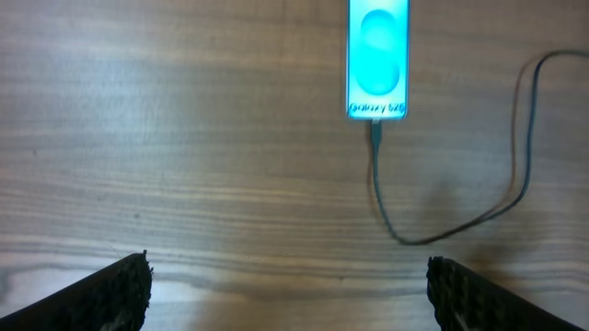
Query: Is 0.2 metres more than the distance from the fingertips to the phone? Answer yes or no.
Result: no
